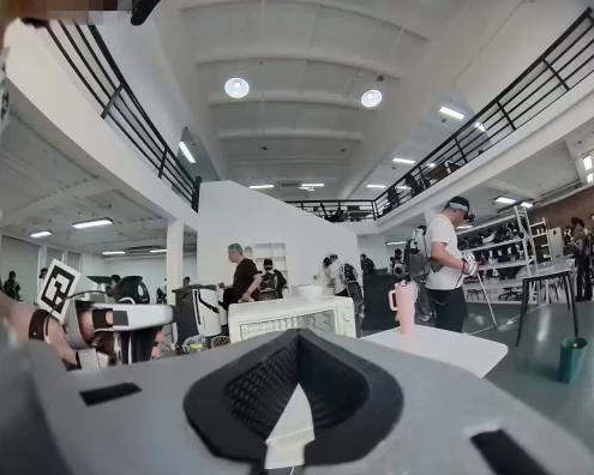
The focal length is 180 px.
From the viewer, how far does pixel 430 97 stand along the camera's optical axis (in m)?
3.17

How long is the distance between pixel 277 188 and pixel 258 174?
896mm

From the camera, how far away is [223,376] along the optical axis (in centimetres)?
5.4

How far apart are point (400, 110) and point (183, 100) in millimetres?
5617

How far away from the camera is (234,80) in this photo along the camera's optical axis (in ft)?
10.31

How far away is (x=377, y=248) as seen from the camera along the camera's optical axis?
19.138 ft

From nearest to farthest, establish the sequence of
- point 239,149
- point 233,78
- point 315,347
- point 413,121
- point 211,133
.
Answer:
point 315,347, point 233,78, point 413,121, point 211,133, point 239,149

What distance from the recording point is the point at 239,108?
435.3 cm

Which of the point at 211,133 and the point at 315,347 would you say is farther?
the point at 211,133

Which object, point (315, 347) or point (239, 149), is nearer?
point (315, 347)

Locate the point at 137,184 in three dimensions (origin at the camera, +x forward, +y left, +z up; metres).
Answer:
(2.006, 2.262, 0.764)

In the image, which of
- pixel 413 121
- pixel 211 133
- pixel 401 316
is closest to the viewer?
pixel 401 316

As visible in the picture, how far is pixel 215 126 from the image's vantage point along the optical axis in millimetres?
4783

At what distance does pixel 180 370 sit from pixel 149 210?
4.13 meters

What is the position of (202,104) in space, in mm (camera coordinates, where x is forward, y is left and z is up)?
(3814, 2503, 3518)

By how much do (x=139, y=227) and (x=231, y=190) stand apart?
8.028 feet

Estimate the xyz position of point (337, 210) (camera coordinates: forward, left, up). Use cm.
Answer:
(630.0, -145.7, 96.9)

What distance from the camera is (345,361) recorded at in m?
0.07

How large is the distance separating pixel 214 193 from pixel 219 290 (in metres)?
2.57

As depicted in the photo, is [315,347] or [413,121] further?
[413,121]

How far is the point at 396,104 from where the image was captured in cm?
404.0

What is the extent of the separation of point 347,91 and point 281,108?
1933 millimetres

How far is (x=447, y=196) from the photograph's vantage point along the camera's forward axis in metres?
3.28
